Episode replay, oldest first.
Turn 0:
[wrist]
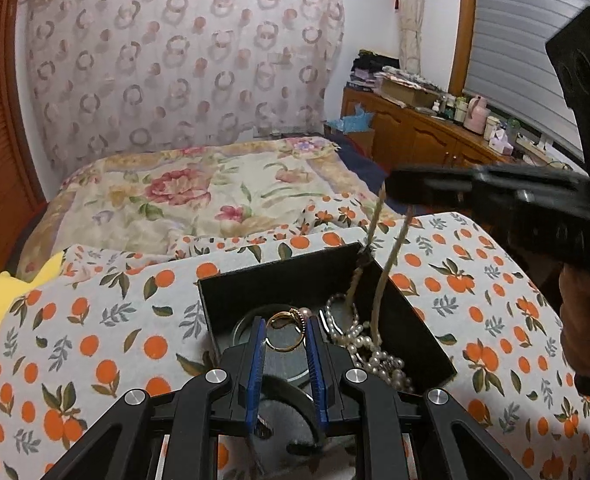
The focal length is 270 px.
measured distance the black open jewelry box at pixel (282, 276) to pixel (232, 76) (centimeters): 189
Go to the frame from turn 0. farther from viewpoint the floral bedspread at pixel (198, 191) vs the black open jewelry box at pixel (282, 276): floral bedspread
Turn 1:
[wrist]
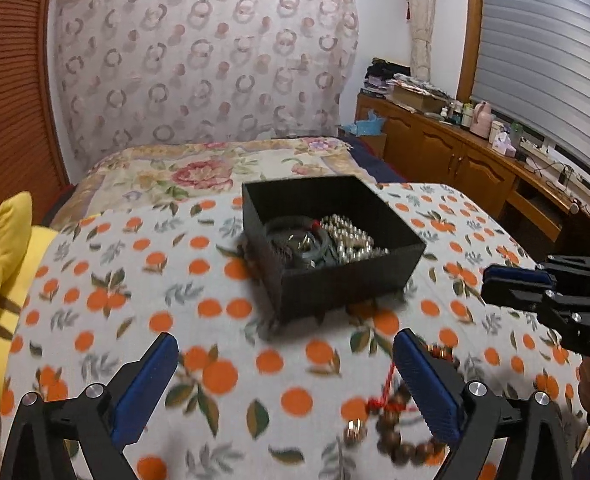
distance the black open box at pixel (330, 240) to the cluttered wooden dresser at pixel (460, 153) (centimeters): 145
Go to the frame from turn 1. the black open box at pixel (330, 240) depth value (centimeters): 28
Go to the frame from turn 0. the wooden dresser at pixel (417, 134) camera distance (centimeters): 144
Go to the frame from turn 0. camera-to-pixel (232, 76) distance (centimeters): 161
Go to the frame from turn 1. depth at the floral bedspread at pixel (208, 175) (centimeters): 103
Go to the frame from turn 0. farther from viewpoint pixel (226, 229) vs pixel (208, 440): pixel (226, 229)
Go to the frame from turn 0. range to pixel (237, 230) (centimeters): 74
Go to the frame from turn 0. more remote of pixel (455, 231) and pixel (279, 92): pixel (279, 92)
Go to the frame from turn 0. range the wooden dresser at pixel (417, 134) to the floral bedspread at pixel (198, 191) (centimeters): 131
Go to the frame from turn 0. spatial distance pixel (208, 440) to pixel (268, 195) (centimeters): 89
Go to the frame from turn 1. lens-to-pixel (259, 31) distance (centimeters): 151
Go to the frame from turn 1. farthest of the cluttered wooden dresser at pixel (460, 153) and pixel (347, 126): pixel (347, 126)
